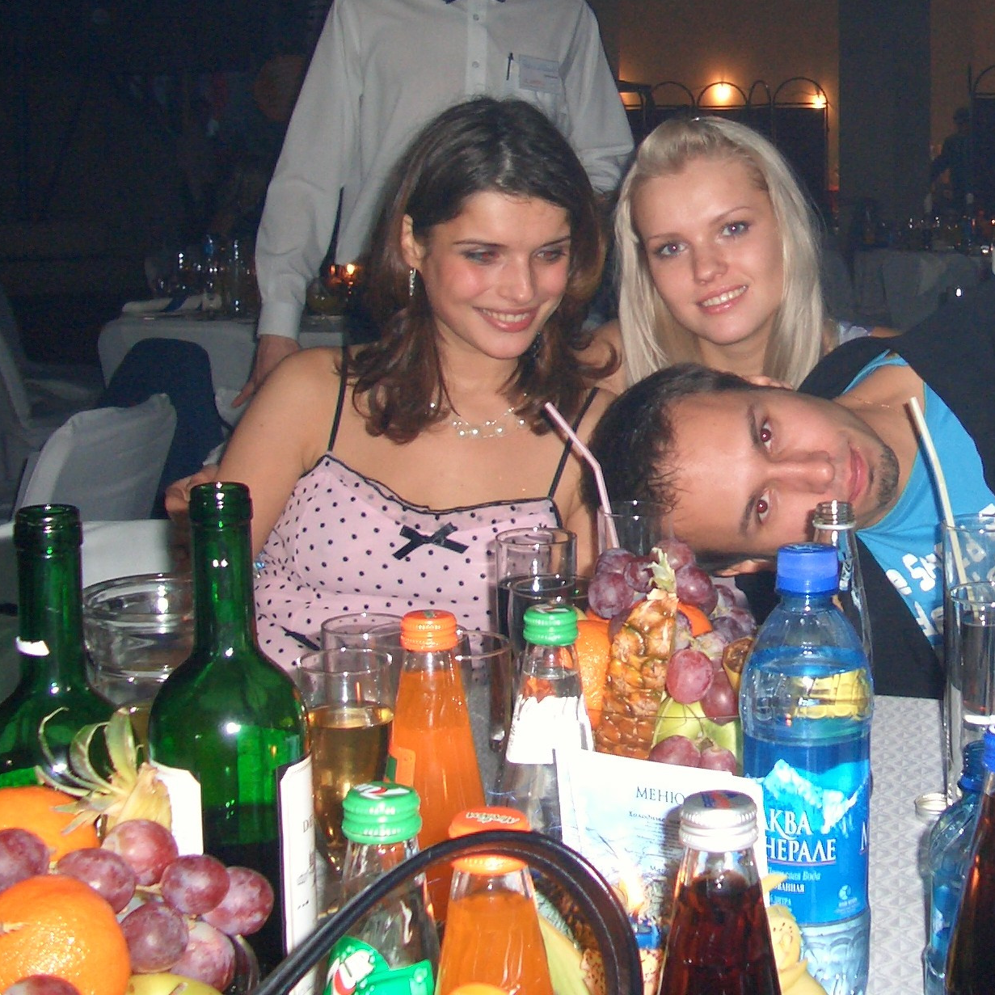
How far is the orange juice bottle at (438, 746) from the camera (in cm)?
96.5
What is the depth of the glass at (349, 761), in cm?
102.0
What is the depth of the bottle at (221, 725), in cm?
87.6
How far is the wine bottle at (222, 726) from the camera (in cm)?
87.6
